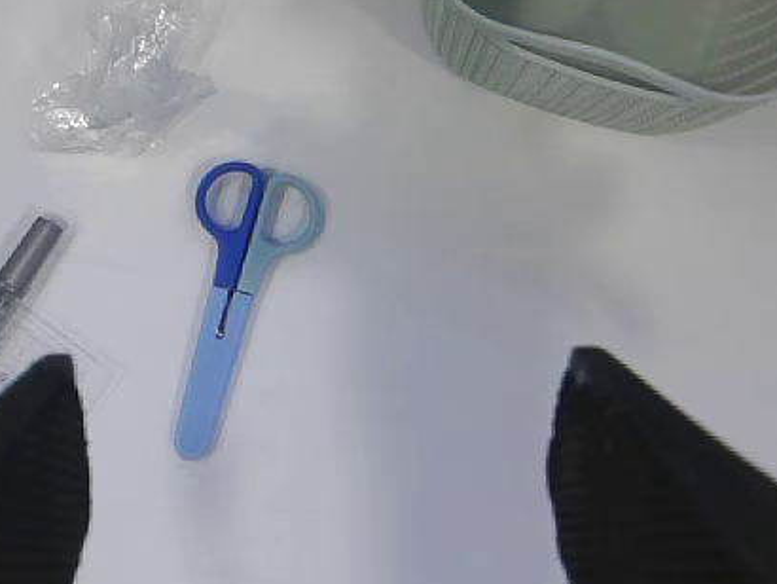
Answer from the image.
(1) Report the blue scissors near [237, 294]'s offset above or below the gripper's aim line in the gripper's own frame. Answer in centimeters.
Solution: Shift 13.0 centimetres down.
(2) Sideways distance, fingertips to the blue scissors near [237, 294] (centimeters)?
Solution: My estimate is 2.8 centimetres to the left.
